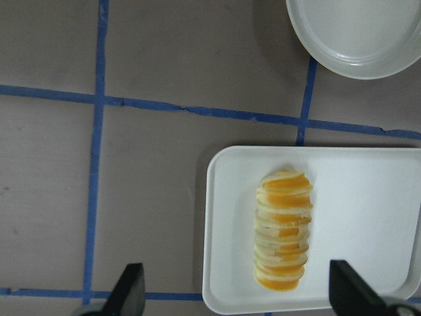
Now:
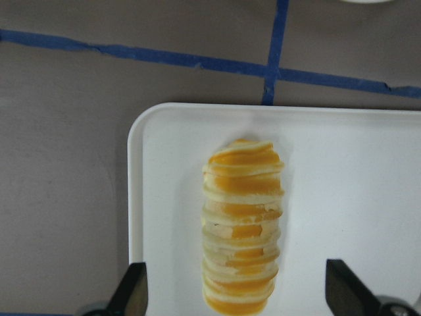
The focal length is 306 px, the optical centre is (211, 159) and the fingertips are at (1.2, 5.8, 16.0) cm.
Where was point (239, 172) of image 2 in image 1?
[285, 193]
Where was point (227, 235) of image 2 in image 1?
[275, 235]
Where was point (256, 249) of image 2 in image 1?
[295, 244]
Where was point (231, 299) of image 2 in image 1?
[276, 279]
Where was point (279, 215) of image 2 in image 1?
[309, 221]
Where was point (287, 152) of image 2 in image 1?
[313, 176]
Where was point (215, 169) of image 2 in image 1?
[268, 191]
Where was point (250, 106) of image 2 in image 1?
[289, 147]
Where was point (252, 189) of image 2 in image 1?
[293, 204]
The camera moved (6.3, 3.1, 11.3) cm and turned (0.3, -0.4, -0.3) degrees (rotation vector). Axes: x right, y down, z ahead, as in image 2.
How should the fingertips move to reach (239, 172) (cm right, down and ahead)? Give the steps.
Match in image 1: (285, 193)
Lens distortion: small
With the camera's turn undone = (285, 193) rotated by (-0.3, 0.4, 0.3) degrees = (287, 195)
Parallax in x = 287 - 239 = 48 px
Pixels from centre = 287 - 211 = 76 px
Depth = (focal length · move right - pixels from centre · move ahead) / parallax = (306 · 6.3 - 76 · 11.3) / 48 = (1927.8 - 858.8) / 48 = 1069 / 48 = 22.3 cm
Right of the camera = (x - centre x) · depth / focal length = (239 - 211) · 22.3 / 306 = 2.0 cm
Down from the camera = (y - centre y) · depth / focal length = (172 - 159) · 22.3 / 306 = 0.9 cm
From the fingertips = (right, down, depth) - fingertips = (2.0, 0.9, 22.3) - (1.2, 5.8, 16.0) = (0.8, -4.9, 6.3) cm
Would closing now pinch that exact spot? no
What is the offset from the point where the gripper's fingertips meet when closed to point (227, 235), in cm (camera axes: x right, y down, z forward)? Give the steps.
Match in image 1: (275, 235)
Lens distortion: small
With the camera's turn undone = (275, 235) rotated by (-0.3, 0.4, 0.3) degrees = (277, 237)
Parallax in x = 277 - 227 = 50 px
Pixels from centre = 277 - 211 = 66 px
Depth = (focal length · move right - pixels from centre · move ahead) / parallax = (306 · 6.3 - 66 · 11.3) / 50 = (1927.8 - 745.8) / 50 = 1182 / 50 = 23.6 cm
Right of the camera = (x - centre x) · depth / focal length = (227 - 211) · 23.6 / 306 = 1.2 cm
Down from the camera = (y - centre y) · depth / focal length = (235 - 159) · 23.6 / 306 = 5.9 cm
From the fingertips = (right, down, depth) - fingertips = (1.2, 5.9, 23.6) - (1.2, 5.8, 16.0) = (0.0, 0.1, 7.6) cm
Would closing now pinch that exact spot? no
